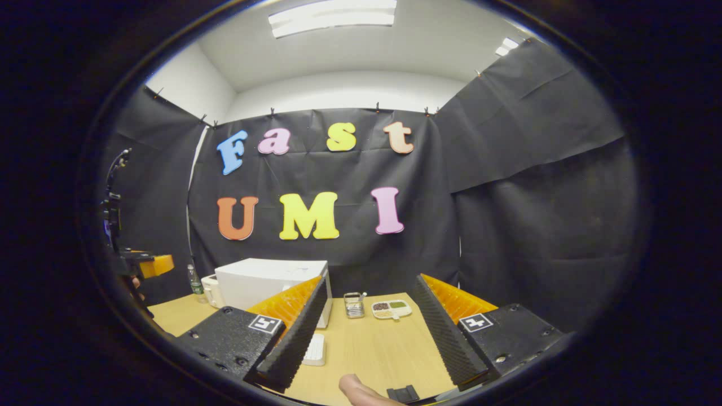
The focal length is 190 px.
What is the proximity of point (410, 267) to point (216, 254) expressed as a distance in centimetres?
120.3

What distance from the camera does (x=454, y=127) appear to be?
918 mm

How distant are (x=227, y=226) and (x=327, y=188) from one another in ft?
2.240

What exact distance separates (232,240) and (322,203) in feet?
2.023

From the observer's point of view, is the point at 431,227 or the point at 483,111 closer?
the point at 483,111

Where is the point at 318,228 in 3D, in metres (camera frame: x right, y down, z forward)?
(-0.237, 0.130, 0.957)

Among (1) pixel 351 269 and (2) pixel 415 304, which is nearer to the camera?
(2) pixel 415 304

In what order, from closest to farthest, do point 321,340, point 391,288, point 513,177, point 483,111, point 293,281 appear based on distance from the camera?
point 321,340 → point 293,281 → point 513,177 → point 483,111 → point 391,288

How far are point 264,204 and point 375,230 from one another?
2.151ft

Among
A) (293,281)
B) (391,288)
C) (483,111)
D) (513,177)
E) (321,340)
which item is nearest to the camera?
(321,340)

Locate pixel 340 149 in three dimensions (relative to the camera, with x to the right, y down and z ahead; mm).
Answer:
(-135, -398, 1047)

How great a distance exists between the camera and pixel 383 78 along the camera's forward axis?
1472 millimetres

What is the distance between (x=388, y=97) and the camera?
1.302 metres

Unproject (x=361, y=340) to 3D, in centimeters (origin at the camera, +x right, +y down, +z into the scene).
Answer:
(-0.2, 47.6, 42.3)

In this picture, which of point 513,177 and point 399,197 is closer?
point 513,177

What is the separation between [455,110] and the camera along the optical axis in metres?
0.878

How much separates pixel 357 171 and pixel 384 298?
2.623 ft

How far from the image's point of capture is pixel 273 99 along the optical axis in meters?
1.415

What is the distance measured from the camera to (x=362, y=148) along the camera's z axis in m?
1.067

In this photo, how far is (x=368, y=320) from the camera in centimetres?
56.3

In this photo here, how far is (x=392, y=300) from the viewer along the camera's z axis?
70.3 cm

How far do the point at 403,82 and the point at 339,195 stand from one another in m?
1.534

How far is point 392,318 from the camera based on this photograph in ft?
1.831
